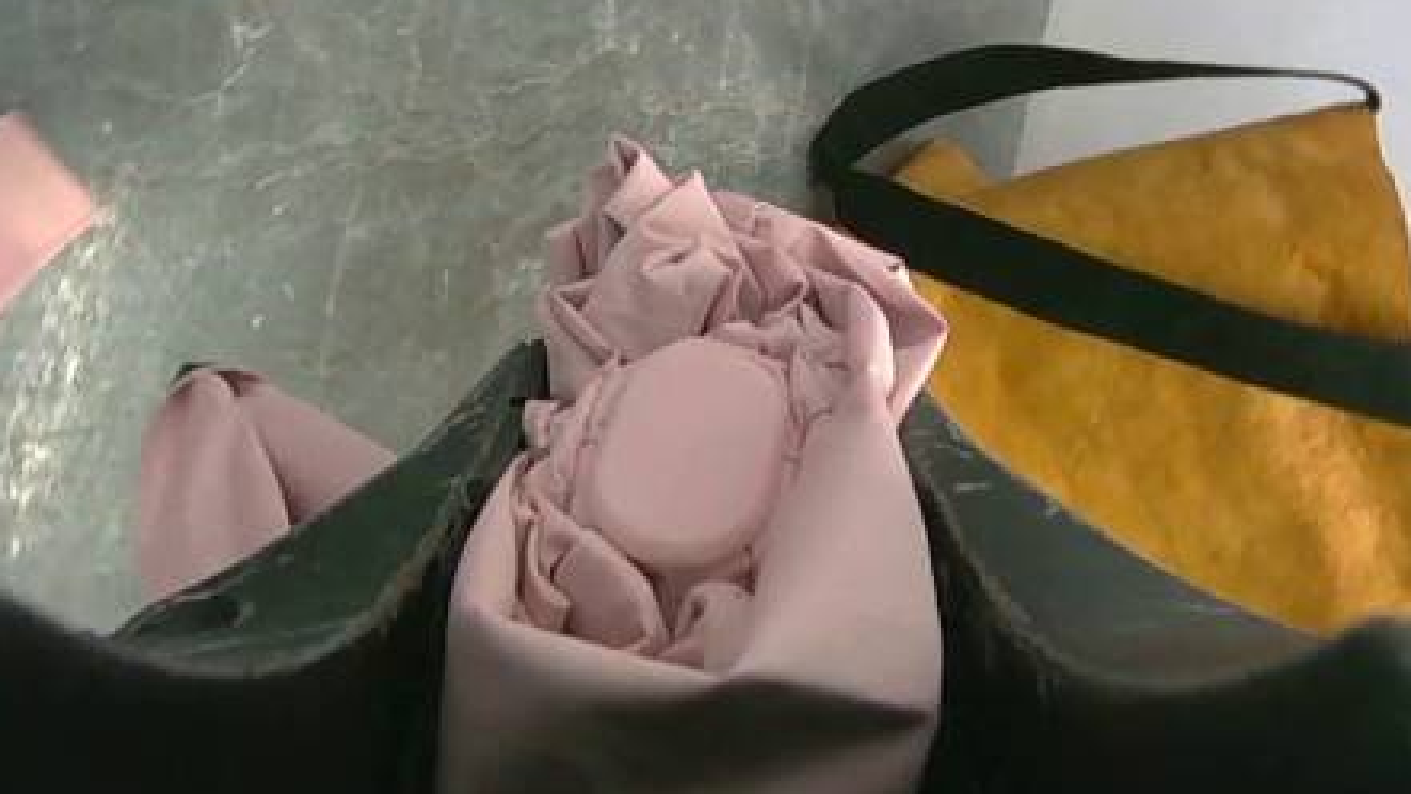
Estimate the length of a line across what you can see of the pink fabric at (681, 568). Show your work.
Real size: about 3.4 cm
Opposite edges: (466, 552), (932, 588)
Size in pixels = sqrt((932 - 466)^2 + (588 - 552)^2) = 467 px
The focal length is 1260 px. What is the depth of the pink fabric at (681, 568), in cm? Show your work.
Distance from the camera = focal length * real size / size in pixels = 1260 * 3.4 / 467 = 9.2 cm
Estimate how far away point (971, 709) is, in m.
0.076
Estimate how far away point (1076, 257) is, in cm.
48.0
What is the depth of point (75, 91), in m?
0.251
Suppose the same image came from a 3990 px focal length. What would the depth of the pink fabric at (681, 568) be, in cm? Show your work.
Distance from the camera = focal length * real size / size in pixels = 3990 * 3.4 / 467 = 29.0 cm
